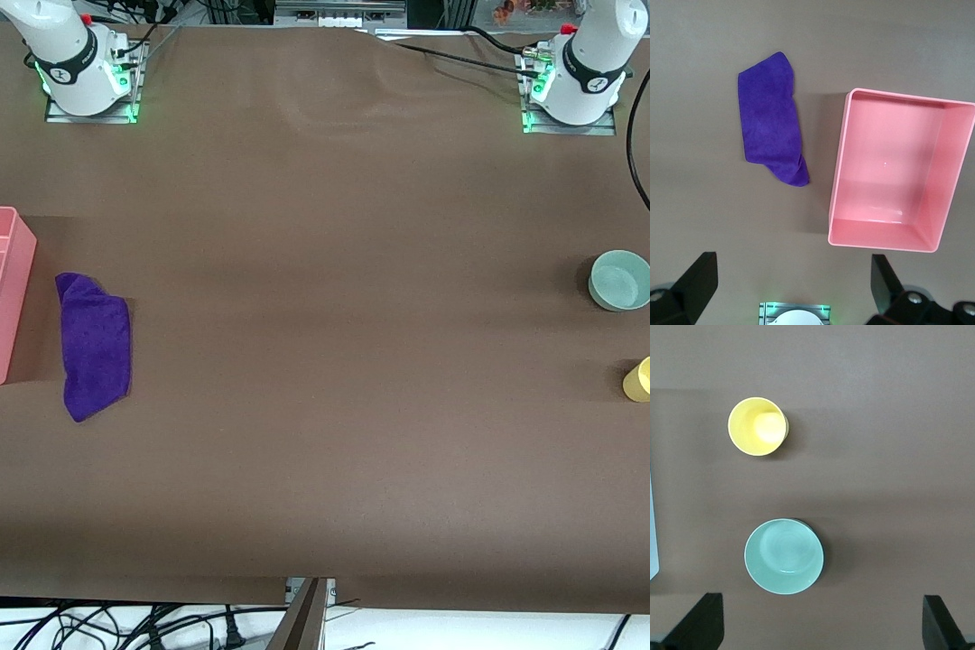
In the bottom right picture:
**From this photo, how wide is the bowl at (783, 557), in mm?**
approximately 124 millimetres

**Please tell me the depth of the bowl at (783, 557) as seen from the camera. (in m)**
approximately 0.556 metres

